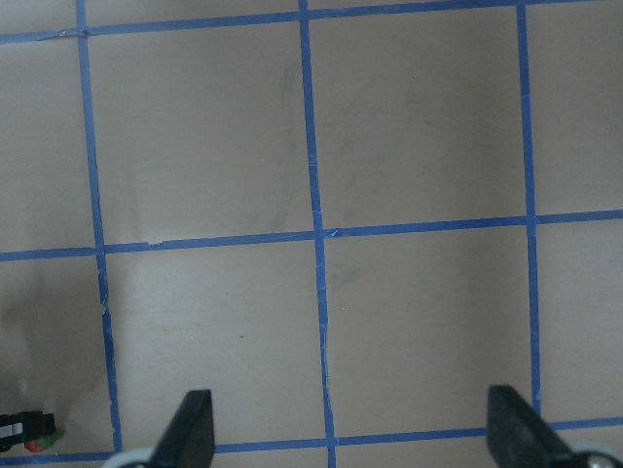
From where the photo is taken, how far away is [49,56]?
1.618ft

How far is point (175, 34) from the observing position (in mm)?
492

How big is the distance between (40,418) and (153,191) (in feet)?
0.881

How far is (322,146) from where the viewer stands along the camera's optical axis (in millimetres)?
498

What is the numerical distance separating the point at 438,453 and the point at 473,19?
1.594 feet

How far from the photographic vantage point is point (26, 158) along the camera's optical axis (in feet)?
1.634

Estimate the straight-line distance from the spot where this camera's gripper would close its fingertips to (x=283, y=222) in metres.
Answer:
0.352

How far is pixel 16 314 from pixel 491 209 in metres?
0.544

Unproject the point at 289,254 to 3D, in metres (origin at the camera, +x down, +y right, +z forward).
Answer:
(0.022, -0.026, 0.504)

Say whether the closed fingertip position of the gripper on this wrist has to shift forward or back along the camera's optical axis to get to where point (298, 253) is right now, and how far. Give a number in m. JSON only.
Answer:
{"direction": "forward", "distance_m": 0.344}

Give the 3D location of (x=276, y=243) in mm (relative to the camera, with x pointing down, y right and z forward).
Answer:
(8, -40, 503)

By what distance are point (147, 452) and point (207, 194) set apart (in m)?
0.298

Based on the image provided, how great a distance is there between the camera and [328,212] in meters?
0.502

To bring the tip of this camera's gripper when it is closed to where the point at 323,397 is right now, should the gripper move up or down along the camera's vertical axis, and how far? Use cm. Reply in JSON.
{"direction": "down", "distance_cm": 12.5}

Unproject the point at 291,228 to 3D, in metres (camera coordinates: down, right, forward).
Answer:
(-0.008, -0.024, 0.503)

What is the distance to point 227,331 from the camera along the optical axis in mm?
507

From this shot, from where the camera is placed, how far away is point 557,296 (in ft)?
1.660

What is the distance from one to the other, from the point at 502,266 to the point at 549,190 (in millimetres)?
98

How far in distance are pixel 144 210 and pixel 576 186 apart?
480 mm

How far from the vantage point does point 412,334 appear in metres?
0.508

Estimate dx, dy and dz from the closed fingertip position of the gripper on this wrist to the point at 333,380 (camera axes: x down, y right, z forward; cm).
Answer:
(10.6, 1.1, 34.9)

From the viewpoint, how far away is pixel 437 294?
1.660 feet
